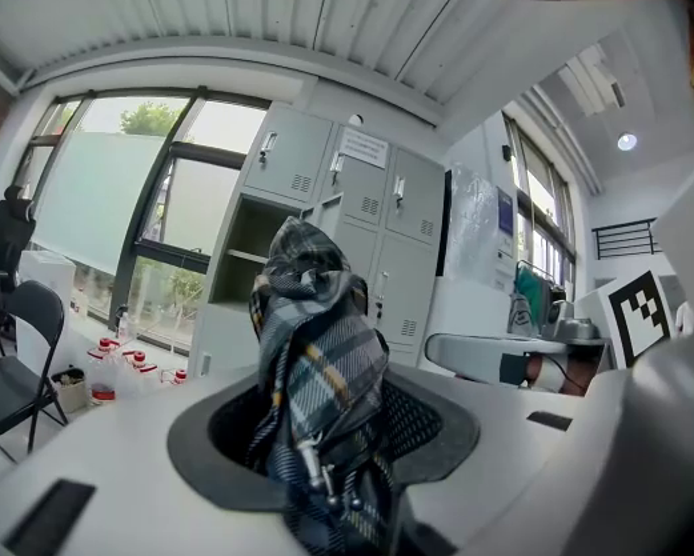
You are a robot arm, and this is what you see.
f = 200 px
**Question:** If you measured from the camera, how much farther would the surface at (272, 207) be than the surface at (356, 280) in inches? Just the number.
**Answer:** 24.8

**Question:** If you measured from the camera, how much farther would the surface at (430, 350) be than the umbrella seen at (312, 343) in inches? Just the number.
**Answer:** 3.6

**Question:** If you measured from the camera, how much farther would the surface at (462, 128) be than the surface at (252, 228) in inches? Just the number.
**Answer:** 16.9

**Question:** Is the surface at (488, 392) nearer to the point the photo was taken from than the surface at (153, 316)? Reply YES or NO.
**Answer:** YES

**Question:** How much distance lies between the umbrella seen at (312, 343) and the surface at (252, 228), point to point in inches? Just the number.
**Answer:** 43.8

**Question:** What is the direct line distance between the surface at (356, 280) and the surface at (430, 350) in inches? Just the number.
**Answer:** 4.3

